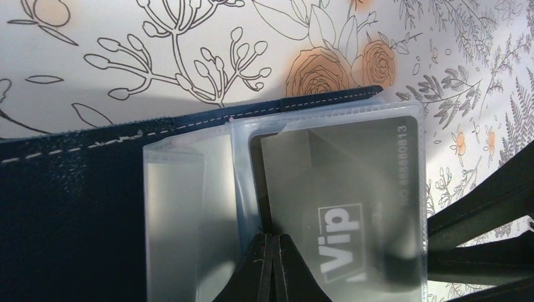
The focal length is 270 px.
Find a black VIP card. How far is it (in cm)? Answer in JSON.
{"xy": [336, 172], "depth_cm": 9.2}
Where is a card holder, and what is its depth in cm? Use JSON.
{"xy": [73, 254], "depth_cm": 6.5}
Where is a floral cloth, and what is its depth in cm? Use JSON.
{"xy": [119, 61], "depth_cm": 7.1}
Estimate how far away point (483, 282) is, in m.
0.103
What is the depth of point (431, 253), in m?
0.101
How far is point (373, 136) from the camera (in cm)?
8.9
